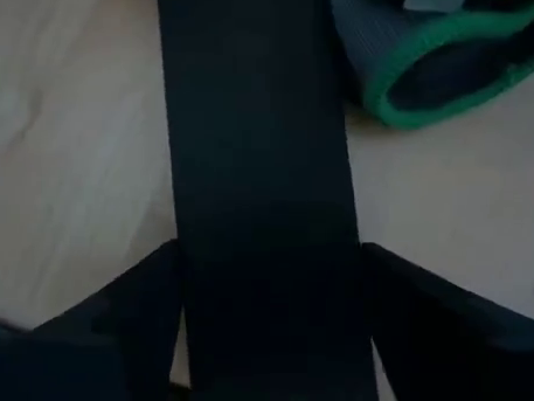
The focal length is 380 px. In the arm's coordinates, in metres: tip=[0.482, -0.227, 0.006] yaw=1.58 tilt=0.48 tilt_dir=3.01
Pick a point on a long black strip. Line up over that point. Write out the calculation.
Long black strip: at (262, 182)
Going straight down, the gripper lands at: (271, 255)
Gap right in the picture ≈ -0.004 m
Gap up in the picture ≈ 0.020 m
Picture right, in the arm's axes = (cos(yaw), sin(yaw)) = (cos(1.58), sin(1.58)) = (-0.009, 1.000)
Picture up, in the arm's axes = (-sin(yaw), cos(yaw)) = (-1.000, -0.009)
Move = gap right × picture right + gap up × picture up = -0.004 × (-0.009, 1.000) + 0.020 × (-1.000, -0.009) = (-0.020, -0.004) m
Goal = tip + move = (0.482, -0.227) + (-0.020, -0.004) = (0.462, -0.231) m
Distance to move = √((-0.020)² + (-0.004)²) = 0.02040 m
Lined up before the move (within 0.02 m)? 0.02040 ≥ 0.02, so no
